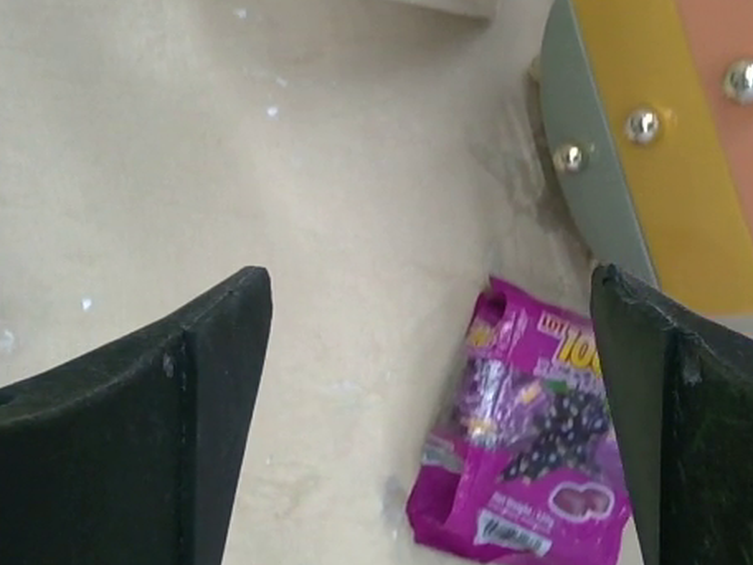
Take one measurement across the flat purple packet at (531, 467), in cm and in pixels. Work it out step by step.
Real size: about 16.1 cm
Opposite edges: (501, 563), (580, 314)
Size in pixels = sqrt((580 - 501)^2 + (563 - 314)^2) = 261 px
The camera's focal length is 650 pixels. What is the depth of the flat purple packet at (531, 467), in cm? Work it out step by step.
Distance = focal length * real size / size in pixels = 650 * 16.1 / 261 = 40.1 cm
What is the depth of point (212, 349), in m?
0.110
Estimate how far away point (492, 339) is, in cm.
40.0
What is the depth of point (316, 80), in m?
0.449
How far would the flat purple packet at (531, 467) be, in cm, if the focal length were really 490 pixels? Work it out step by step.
Distance = focal length * real size / size in pixels = 490 * 16.1 / 261 = 30.2 cm
